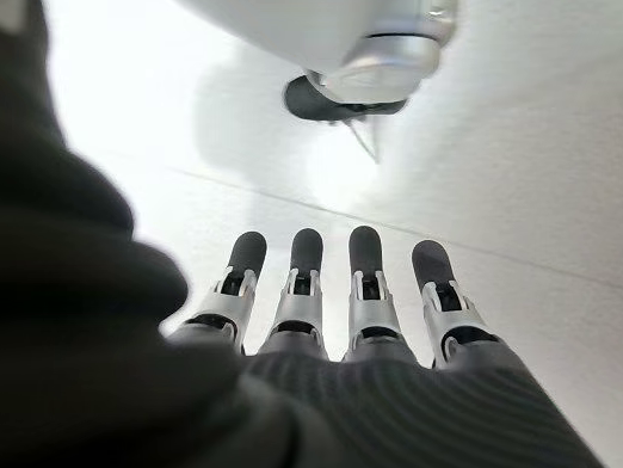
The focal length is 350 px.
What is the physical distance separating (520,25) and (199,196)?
0.538m

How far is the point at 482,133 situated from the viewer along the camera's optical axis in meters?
0.551

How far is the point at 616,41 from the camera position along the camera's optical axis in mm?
496

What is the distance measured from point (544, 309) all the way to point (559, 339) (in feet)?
0.215

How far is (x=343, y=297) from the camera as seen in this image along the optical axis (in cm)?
63.5

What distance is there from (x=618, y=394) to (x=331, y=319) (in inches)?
21.21

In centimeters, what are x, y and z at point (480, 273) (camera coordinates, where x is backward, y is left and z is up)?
(-60.8, -28.7, -6.9)

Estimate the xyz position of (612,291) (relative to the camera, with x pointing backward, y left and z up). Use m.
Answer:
(-0.588, -0.497, -0.096)

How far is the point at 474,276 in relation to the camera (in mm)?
611

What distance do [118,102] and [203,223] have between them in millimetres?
230

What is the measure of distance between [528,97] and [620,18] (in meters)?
0.147

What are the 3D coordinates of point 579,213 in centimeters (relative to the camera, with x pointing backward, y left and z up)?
(-56.2, -41.9, 3.2)

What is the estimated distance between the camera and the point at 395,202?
1.933 ft

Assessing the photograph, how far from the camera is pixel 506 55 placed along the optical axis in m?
0.517

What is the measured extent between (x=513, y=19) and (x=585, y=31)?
99mm

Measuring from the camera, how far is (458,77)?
0.531 meters

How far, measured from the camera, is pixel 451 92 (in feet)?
1.765

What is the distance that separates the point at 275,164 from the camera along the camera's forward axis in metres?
0.578
